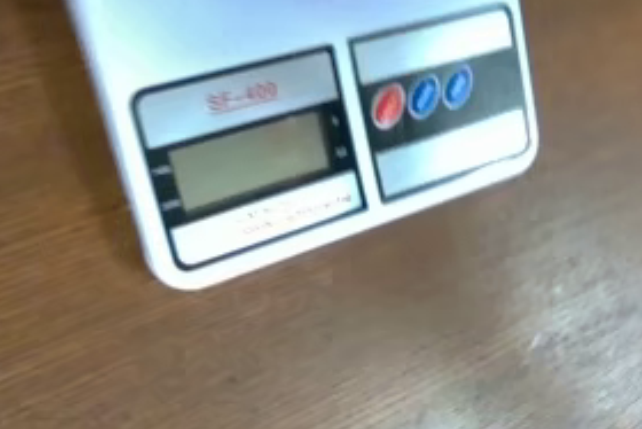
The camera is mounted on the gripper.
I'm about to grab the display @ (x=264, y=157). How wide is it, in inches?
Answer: 0.7 in.
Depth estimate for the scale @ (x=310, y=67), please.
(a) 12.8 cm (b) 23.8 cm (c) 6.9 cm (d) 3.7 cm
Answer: b
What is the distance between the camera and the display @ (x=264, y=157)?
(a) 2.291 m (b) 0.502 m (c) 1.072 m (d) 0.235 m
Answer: d
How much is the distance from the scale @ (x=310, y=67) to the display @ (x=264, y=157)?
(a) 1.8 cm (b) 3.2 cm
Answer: b
